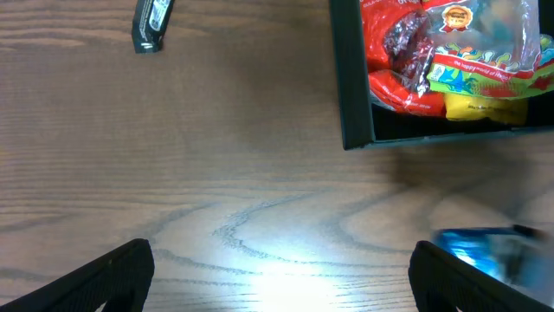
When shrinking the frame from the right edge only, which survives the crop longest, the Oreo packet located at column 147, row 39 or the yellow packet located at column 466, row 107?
The Oreo packet.
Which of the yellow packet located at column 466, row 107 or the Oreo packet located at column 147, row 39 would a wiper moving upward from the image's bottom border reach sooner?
The yellow packet.
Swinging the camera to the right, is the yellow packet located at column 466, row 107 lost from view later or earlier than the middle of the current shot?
Later.
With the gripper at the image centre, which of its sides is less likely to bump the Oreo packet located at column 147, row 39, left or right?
Right.
